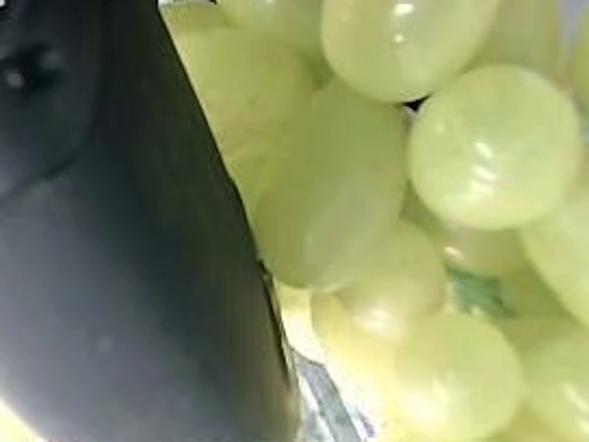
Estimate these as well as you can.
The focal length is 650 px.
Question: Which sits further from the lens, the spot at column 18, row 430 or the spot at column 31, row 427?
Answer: spot at column 18, row 430

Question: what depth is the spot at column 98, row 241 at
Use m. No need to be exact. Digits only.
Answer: 0.06

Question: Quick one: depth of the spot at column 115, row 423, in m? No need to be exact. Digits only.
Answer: 0.08

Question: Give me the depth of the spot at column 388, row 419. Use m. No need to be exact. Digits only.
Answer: 0.11

